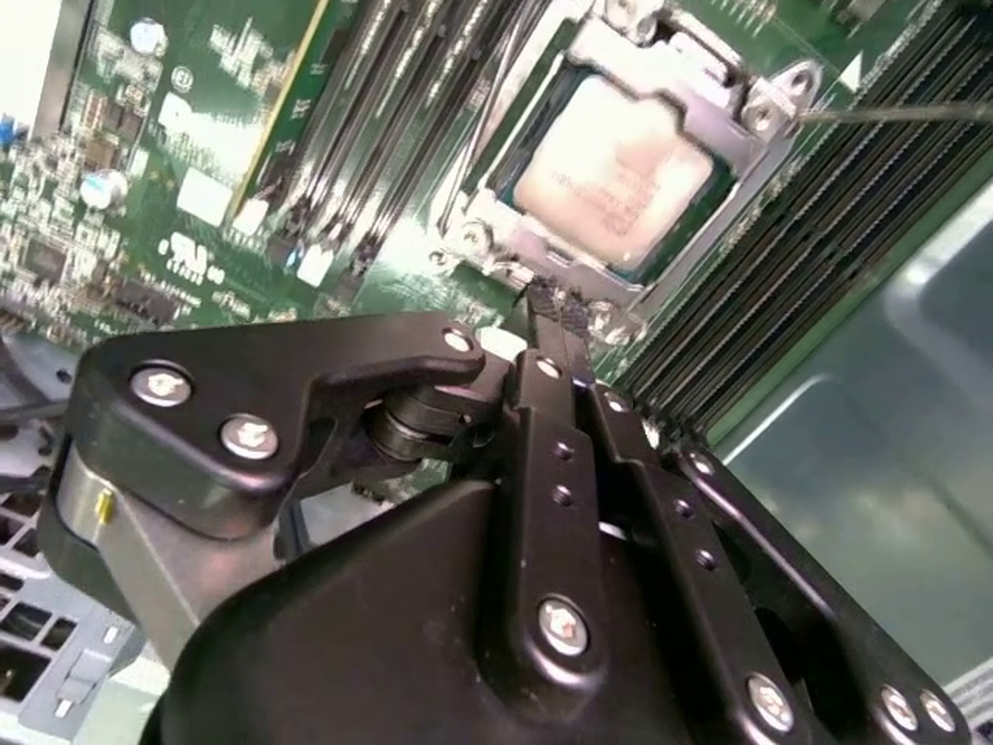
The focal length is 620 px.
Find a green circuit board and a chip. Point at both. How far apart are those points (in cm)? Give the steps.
Green circuit board: at (188, 107), depth ≈ 16.6 cm
Chip: at (612, 177), depth ≈ 16.5 cm
Gap across the image ≈ 11.6 cm
Depth gap = 16.6 − 16.5 = 0.1 cm
Straight-line distance = √(gap across the image² + depth gap²) = √(11.6² + 0.1²) = 11.6 cm
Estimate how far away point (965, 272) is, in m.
0.169
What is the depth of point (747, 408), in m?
0.208
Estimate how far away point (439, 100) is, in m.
0.162
